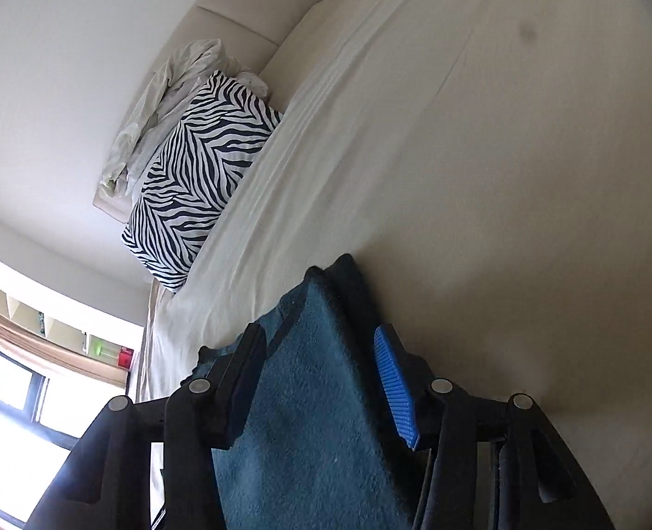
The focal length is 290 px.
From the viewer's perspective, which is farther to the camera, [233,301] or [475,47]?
[233,301]

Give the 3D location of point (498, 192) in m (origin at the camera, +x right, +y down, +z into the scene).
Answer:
(0.092, -0.038, 0.128)

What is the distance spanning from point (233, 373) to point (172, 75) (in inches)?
35.13

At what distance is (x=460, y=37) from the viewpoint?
177 millimetres

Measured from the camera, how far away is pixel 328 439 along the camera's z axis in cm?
13.8

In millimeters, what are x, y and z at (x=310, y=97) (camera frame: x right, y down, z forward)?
(-24, -278, 418)

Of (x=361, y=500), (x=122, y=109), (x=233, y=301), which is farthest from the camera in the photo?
(x=122, y=109)

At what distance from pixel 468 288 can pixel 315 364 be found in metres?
0.101

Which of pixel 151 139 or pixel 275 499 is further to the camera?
pixel 151 139

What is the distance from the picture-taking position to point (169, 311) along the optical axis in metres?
0.732

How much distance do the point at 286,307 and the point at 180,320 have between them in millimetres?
467

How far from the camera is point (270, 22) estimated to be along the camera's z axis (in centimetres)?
116.6

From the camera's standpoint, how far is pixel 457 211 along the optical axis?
0.147 meters

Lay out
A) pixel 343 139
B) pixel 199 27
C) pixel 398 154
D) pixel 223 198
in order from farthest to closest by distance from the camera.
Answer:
pixel 199 27, pixel 223 198, pixel 343 139, pixel 398 154

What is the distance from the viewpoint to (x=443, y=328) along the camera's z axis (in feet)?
0.432

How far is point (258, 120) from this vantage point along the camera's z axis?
0.552m

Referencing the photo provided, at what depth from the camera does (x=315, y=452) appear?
0.464ft

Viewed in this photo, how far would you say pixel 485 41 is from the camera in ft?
0.503

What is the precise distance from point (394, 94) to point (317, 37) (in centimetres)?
60.0

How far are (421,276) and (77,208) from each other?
2329mm

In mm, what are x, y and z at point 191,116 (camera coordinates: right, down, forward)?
(-338, -373, 594)

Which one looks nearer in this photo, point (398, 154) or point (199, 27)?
point (398, 154)

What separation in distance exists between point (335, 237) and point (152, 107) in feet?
2.591
